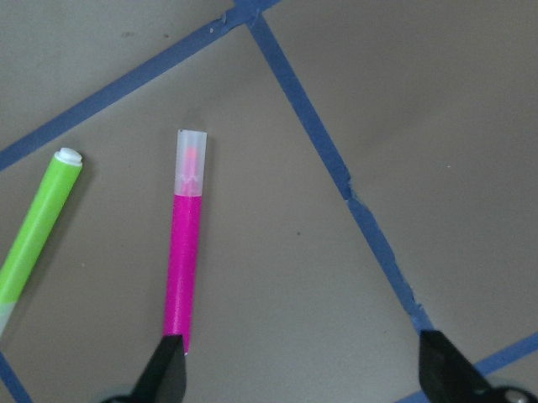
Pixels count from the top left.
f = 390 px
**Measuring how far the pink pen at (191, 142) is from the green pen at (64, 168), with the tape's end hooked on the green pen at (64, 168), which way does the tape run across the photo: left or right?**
right

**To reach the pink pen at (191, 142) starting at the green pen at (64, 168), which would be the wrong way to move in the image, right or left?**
left

